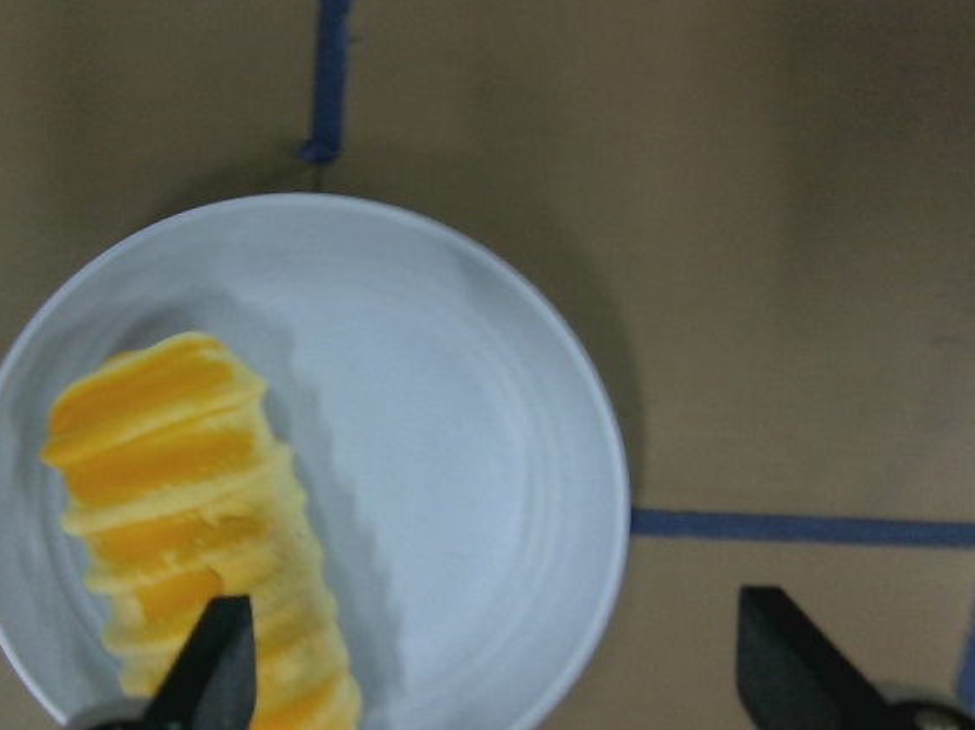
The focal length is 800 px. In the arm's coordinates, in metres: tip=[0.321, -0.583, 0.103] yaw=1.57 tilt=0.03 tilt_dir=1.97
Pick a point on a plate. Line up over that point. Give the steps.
Plate: at (437, 400)
Going straight down, the gripper lands at: (457, 461)
Gap right in the picture ~ -0.006 m
Gap up in the picture ~ 0.021 m
Picture right, in the arm's axes = (cos(yaw), sin(yaw)) = (cos(1.57), sin(1.57)) = (0.001, 1.000)
Picture up, in the arm's axes = (-sin(yaw), cos(yaw)) = (-1.000, 0.001)
Move = gap right * picture right + gap up * picture up = -0.006 * (0.001, 1.000) + 0.021 * (-1.000, 0.001) = (-0.021, -0.006) m
New position = tip + move = (0.321, -0.583) + (-0.021, -0.006) = (0.300, -0.589) m
Length of the move = sqrt((-0.021)**2 + (-0.006)**2) = 0.022 m
Lined up before the move (within 0.02 m)? 0.022 >= 0.02, so no
